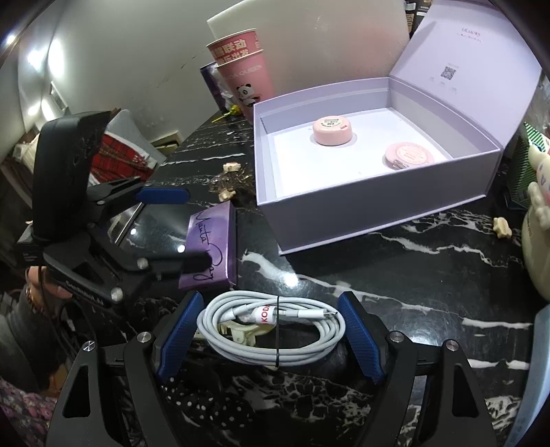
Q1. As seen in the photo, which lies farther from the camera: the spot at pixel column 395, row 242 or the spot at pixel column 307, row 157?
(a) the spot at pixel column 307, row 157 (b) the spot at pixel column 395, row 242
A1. a

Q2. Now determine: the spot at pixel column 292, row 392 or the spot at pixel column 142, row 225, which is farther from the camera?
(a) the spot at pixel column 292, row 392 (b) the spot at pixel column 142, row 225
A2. b

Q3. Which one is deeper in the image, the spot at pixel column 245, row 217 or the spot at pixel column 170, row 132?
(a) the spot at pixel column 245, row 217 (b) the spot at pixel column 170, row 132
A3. b

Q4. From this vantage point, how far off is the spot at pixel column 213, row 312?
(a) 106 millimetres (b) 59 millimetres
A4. a

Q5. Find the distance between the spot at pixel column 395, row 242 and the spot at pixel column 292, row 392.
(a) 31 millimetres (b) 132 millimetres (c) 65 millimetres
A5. b

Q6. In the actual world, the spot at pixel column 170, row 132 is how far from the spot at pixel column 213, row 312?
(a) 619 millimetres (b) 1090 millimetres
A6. b

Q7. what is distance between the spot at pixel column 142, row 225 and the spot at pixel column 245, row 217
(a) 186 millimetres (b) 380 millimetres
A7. a

